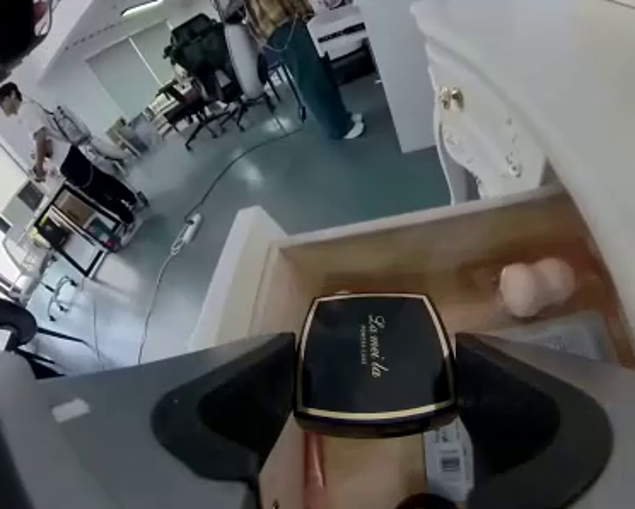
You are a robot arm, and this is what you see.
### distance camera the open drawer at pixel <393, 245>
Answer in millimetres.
208

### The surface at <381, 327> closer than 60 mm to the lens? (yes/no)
no

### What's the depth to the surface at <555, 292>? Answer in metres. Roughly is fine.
0.15

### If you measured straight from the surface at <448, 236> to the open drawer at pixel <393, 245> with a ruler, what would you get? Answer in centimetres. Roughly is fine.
5

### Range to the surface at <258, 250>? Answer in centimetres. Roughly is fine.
23

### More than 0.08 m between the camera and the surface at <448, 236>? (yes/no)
yes

